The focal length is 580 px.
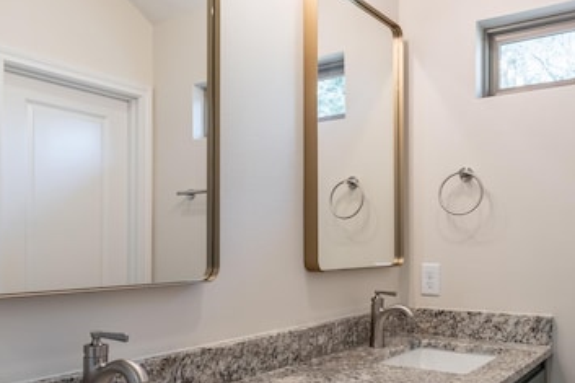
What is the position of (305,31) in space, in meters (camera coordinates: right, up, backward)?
(0.05, 0.47, -1.74)

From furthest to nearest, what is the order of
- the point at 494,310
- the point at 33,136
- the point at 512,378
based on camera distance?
the point at 494,310
the point at 512,378
the point at 33,136

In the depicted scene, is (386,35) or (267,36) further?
(386,35)

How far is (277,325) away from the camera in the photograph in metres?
1.57

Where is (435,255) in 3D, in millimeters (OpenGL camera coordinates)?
(554, -239, -2136)

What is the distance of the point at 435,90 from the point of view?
85.6 inches

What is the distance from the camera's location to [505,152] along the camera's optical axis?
6.59 ft

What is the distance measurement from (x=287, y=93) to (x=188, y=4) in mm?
412

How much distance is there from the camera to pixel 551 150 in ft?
6.33

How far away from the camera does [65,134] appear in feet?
3.51

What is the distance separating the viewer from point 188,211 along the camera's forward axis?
1.31 m

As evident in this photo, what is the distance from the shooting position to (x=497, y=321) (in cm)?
197

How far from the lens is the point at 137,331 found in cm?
119

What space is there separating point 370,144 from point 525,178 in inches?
21.3

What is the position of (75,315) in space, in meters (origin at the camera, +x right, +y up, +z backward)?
(-0.40, -0.23, -1.08)

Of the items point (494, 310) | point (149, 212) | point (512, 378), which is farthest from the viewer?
point (494, 310)

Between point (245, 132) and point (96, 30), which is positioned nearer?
point (96, 30)

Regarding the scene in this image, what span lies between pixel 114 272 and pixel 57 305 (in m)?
0.12

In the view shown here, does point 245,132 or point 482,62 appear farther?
point 482,62

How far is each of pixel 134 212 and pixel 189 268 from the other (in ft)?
0.64

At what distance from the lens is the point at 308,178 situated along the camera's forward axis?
1702mm

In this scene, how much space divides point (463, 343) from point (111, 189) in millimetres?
1347

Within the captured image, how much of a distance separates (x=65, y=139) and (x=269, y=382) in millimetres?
734
